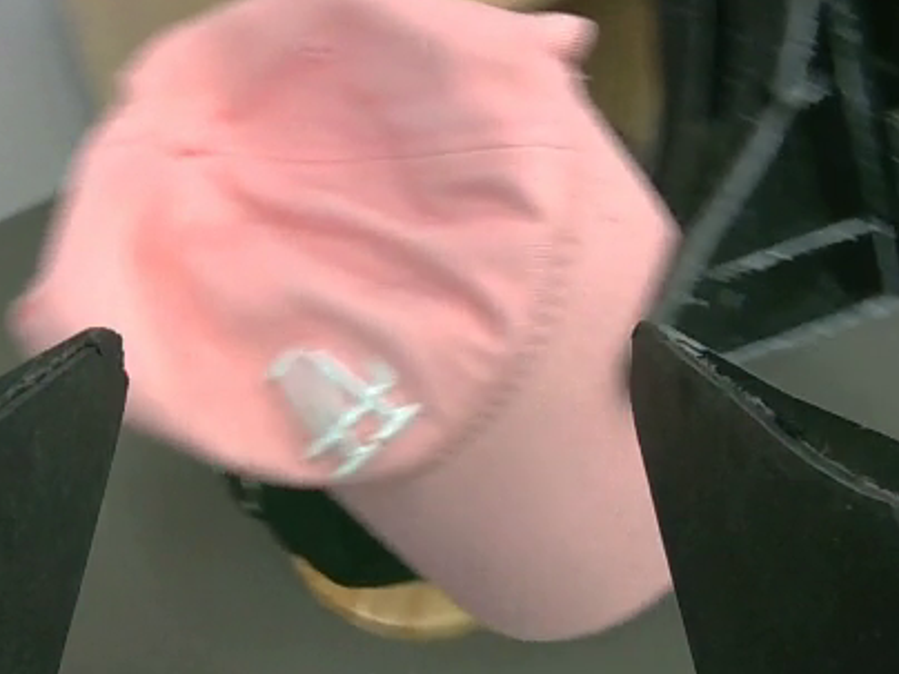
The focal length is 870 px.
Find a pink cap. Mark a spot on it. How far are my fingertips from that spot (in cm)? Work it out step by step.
Where the fingertips would meet: at (373, 347), depth ~ 14.9 cm
Pink cap: at (368, 243), depth ~ 21.6 cm
Forward = object depth - fingertip depth = 21.6 - 14.9 = 6.7 cm
Right of the fingertips ~ -0.1 cm
Down from the fingertips ~ -1.7 cm
Straight-line distance = sqrt(forward**2 + right**2 + down**2) = sqrt(6.7**2 + (-0.1)**2 + (-1.7)**2) = 6.9 cm
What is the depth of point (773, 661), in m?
0.094
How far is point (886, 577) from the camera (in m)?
0.073
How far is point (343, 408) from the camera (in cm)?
20.9
